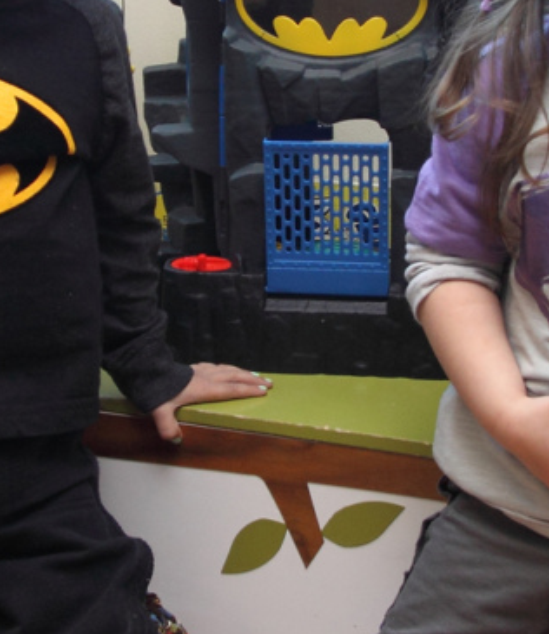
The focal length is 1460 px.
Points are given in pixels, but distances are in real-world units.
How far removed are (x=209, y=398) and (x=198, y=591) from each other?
0.15 m

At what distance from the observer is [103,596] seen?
0.99 m

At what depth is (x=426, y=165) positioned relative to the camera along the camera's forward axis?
941 mm

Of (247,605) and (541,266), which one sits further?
(247,605)

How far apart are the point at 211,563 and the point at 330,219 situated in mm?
277

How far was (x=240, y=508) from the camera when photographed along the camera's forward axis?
42.5 inches

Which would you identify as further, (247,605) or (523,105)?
(247,605)

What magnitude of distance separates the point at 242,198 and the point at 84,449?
0.22 meters

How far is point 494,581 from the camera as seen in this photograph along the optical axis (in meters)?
0.91

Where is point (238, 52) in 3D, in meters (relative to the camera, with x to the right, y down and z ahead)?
(-0.03, -0.19, 1.07)

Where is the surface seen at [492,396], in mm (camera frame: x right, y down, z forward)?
(132, 48, 882)

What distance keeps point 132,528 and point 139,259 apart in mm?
217

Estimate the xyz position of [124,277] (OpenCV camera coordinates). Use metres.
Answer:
(-0.11, -0.03, 1.04)

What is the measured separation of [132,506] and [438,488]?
251 mm

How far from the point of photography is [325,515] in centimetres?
106

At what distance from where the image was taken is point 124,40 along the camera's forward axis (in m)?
1.01

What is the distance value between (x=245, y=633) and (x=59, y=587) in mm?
187

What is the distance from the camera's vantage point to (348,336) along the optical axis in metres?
1.13

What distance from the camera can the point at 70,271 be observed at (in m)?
0.98

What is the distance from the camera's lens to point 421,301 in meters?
0.94
